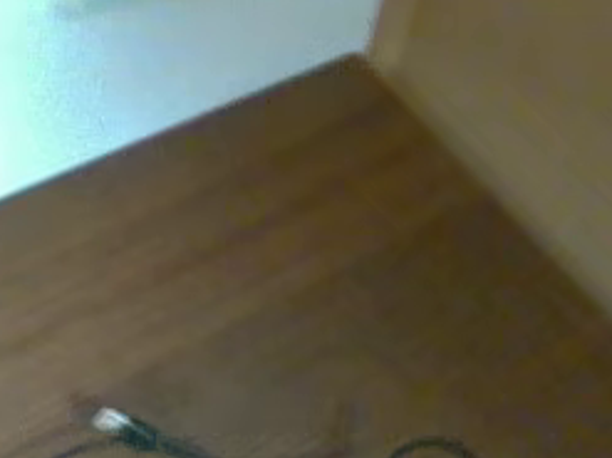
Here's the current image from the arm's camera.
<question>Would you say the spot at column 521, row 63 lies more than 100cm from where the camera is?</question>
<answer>No</answer>
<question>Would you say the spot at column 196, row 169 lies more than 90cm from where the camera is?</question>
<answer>No</answer>
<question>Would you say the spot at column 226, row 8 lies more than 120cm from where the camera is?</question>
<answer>No</answer>
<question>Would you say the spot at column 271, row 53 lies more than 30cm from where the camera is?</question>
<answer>Yes</answer>
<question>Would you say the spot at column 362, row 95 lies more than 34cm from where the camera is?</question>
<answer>Yes</answer>
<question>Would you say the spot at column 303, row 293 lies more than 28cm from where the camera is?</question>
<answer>Yes</answer>
